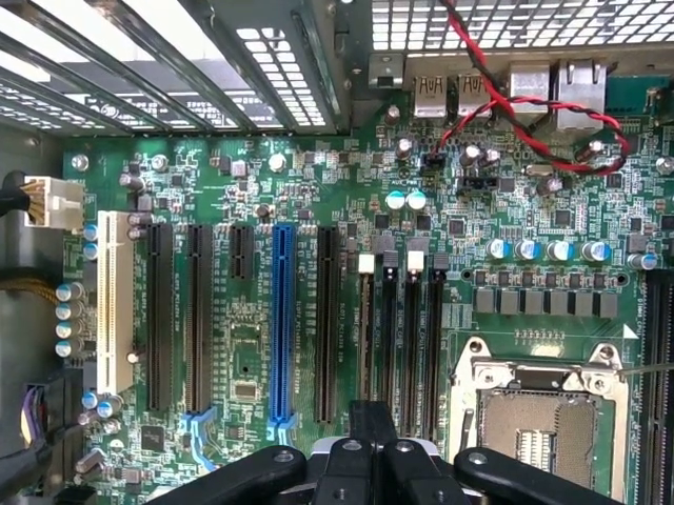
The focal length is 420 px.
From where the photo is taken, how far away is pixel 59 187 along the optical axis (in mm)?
189

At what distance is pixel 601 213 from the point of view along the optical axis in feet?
0.595

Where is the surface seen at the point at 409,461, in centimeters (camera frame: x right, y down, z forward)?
(1.6, 4.6, 9.3)

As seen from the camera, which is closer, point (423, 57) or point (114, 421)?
point (423, 57)

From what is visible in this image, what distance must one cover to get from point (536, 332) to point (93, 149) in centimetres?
23.0

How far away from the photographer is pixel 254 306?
200mm

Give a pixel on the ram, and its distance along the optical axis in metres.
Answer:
(365, 326), 0.174 metres

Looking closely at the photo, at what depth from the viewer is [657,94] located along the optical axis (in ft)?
0.580

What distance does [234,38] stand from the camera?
10.4 cm

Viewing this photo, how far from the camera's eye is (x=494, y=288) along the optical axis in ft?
0.613

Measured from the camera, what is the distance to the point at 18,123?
183 millimetres

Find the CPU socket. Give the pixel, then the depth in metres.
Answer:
[542,416], 0.185 metres

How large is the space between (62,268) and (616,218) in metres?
0.266

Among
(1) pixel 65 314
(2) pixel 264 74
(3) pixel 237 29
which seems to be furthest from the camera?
(1) pixel 65 314

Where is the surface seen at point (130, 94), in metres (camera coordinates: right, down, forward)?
(-0.075, -0.060, 0.150)

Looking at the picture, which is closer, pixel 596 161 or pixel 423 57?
pixel 423 57

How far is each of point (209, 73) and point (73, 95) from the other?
0.061 metres

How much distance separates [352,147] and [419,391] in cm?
11.7

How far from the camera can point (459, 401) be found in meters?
0.189
